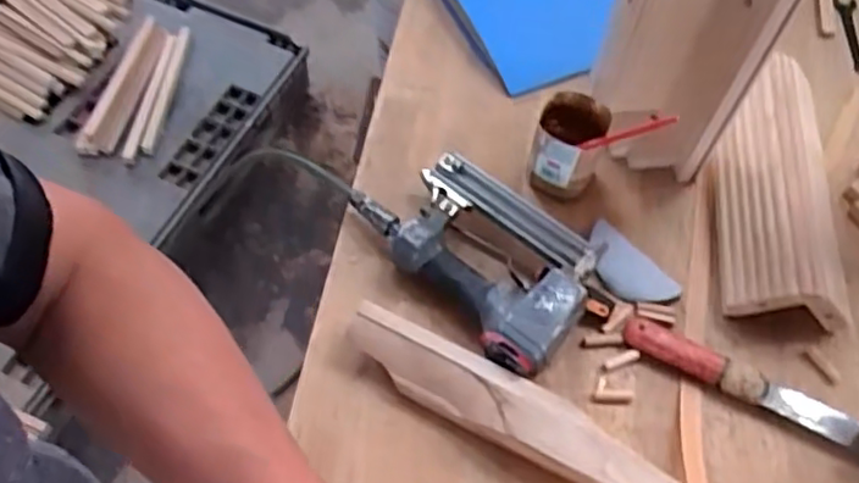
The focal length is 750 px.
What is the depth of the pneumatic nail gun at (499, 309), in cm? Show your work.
Edge pixels: (351, 196), (532, 376)
True size ≈ 26.5 cm
Size in the image = √((532 − 351)² + (376 − 196)²) = 255 px
Depth = focal length × true size / size in the image = 750 × 26.5 / 255 = 77.9 cm
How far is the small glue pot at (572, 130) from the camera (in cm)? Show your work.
Edge pixels: (584, 94), (550, 195)
True size ≈ 12.0 cm
Size in the image = √((584 − 550)² + (195 − 94)²) = 107 px
Depth = focal length × true size / size in the image = 750 × 12.0 / 107 = 84.1 cm
